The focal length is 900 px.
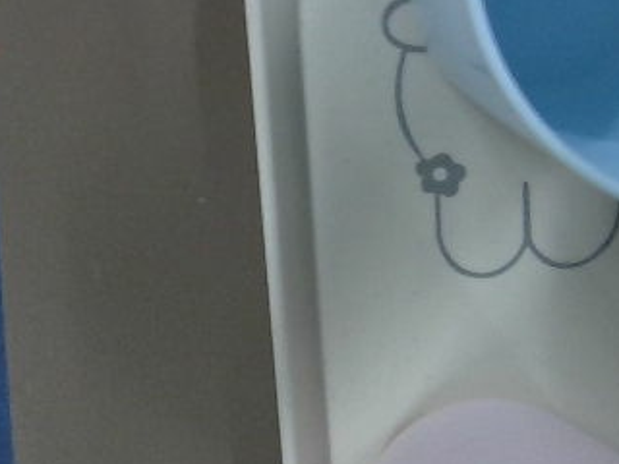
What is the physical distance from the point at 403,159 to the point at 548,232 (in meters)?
0.037

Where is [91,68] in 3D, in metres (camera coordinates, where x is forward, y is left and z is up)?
(0.189, 0.047, 0.035)

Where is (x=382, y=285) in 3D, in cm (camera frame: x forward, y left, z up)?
(20.2, -1.6, -1.2)

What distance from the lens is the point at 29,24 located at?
0.612 ft

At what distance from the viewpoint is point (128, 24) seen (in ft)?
0.619

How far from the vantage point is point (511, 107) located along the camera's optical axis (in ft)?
0.390

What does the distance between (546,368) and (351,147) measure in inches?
2.67

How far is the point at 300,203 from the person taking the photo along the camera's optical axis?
0.643 ft

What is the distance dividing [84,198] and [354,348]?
6.9 centimetres

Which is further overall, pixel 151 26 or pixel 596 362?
pixel 596 362

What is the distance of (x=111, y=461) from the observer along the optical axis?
20.5 centimetres

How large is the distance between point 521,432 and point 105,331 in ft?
0.300

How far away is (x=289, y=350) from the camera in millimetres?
201

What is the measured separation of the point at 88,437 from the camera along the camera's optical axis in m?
0.204

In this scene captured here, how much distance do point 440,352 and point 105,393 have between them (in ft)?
0.250

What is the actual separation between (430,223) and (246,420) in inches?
2.42

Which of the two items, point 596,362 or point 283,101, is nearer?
point 283,101

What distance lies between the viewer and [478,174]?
0.199 m

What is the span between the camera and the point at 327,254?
199 mm

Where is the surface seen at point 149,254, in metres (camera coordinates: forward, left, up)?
(0.197, 0.035, -0.005)
